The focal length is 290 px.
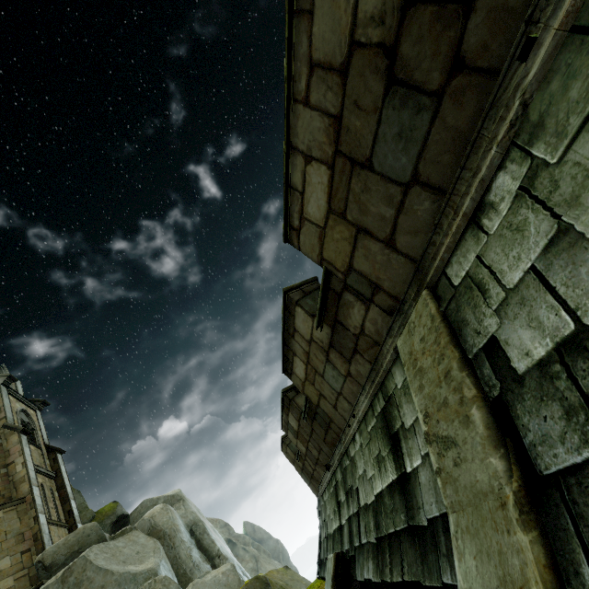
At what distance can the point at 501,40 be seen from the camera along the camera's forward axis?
154cm

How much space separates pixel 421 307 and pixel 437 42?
1734 millimetres

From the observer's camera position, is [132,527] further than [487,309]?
Yes

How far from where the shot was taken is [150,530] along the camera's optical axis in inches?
682

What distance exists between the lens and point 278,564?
5859cm

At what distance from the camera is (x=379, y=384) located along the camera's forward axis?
3.47 meters

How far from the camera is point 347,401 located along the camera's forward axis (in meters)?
4.85

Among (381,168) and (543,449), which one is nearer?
(543,449)

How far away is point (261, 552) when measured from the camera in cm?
5991

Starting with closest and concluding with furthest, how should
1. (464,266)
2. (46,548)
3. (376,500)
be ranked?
(464,266), (376,500), (46,548)

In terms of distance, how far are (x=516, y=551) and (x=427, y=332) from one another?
1.29 metres

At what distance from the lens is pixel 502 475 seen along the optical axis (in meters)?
1.49

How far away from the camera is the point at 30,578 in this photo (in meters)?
13.8

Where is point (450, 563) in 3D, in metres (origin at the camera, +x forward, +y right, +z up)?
(1.96, 1.04, -1.80)

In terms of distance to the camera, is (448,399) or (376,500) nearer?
(448,399)

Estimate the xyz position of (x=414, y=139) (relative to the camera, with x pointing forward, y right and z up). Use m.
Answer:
(2.11, 0.86, 1.11)

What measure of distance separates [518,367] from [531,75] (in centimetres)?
139

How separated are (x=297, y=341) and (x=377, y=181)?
338 centimetres

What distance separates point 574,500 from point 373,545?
3.45 metres

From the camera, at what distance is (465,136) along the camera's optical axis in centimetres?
186

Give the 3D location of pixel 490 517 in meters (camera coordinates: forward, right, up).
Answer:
(1.54, 1.03, -1.17)

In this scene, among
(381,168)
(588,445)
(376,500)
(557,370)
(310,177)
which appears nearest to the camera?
(588,445)

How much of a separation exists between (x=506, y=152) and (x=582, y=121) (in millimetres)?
367
